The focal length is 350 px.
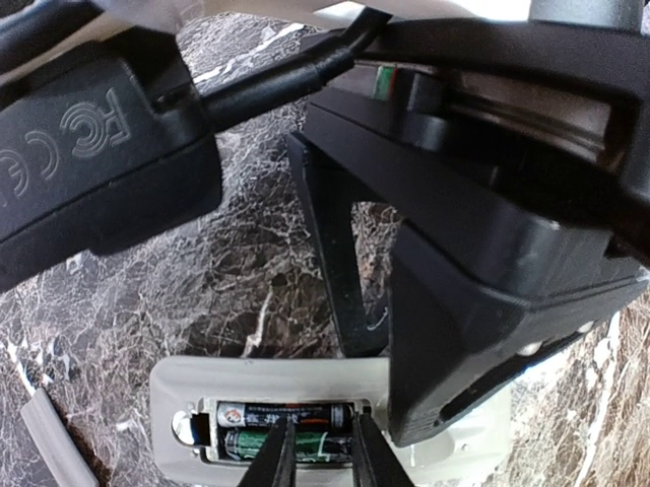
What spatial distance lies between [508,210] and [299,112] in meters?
0.143

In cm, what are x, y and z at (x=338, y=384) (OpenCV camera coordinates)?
(0.7, 4.5, 10.6)

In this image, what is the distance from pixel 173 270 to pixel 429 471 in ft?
0.419

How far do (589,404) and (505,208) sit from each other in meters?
0.161

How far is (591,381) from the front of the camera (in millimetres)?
120

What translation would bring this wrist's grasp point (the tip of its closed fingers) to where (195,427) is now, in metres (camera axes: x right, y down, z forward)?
(-0.043, 0.007, 0.009)

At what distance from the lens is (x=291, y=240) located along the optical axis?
0.140 m

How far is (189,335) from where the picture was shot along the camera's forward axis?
0.427 feet

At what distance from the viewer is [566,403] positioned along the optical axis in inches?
4.64

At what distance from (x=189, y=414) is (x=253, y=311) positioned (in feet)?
0.154

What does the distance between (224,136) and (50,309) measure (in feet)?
0.396

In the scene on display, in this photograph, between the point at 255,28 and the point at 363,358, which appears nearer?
the point at 363,358

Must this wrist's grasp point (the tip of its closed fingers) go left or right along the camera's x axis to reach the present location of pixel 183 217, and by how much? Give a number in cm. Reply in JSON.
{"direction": "left", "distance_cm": 2.0}

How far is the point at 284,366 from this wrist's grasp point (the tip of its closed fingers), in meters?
0.026

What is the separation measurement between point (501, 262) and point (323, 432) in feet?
0.299

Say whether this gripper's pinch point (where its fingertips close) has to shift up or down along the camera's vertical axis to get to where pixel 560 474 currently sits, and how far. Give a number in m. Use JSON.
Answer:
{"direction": "down", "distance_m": 0.052}

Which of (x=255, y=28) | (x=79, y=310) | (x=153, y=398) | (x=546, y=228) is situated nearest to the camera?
(x=546, y=228)

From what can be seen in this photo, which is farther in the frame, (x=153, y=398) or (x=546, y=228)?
(x=153, y=398)

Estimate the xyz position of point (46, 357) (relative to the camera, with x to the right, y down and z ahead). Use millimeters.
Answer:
(-130, 54, 127)

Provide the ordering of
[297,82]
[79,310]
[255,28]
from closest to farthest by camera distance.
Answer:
[297,82]
[79,310]
[255,28]

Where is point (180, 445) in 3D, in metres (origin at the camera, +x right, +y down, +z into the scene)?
(-0.046, 0.069, 0.099)

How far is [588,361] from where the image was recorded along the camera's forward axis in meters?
0.122

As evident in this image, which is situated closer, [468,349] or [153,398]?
[468,349]

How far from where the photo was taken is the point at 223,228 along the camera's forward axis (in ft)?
0.466

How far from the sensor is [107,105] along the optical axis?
3.1cm

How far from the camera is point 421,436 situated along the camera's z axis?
8.5cm

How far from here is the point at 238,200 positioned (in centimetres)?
14.5
